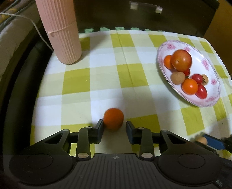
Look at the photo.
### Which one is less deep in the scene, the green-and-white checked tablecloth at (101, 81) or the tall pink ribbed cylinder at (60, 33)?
the tall pink ribbed cylinder

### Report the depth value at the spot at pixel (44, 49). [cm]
21.5 centimeters

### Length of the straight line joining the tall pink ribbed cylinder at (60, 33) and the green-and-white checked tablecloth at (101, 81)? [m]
0.115 meters

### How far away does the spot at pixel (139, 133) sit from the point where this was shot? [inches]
4.1 inches

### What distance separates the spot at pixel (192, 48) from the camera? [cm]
21.7 centimeters

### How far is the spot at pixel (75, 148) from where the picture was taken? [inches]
5.6 inches

